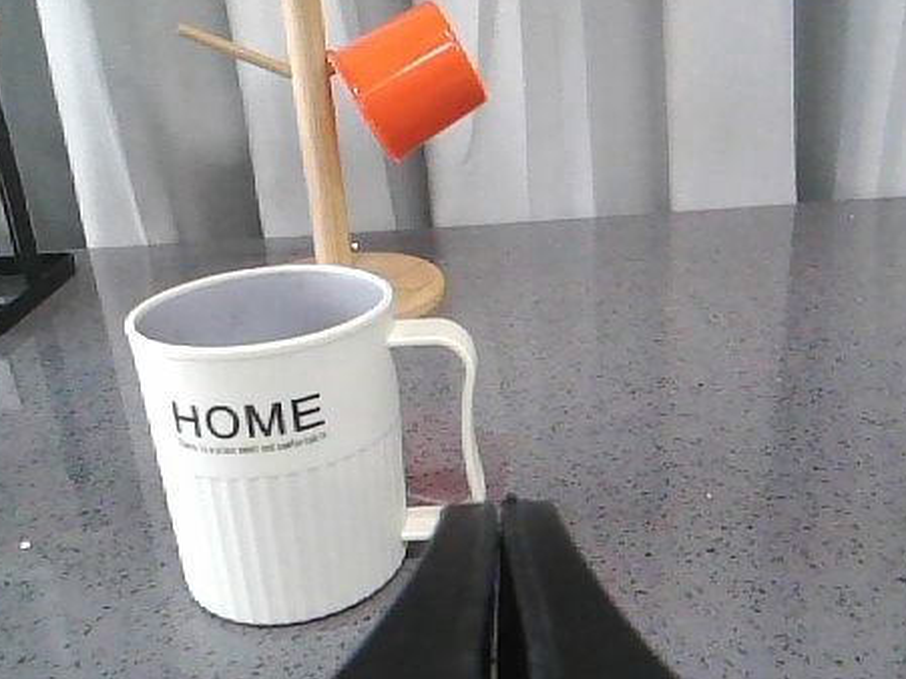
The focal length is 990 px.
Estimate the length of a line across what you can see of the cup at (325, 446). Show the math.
Actual size ≈ 12.1 cm
Endpoints: (282, 265), (361, 597)
Size in the image = √((361 − 282)² + (597 − 265)²) = 341 px
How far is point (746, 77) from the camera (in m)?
0.73
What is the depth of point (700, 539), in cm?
35.2
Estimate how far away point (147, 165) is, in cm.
76.7
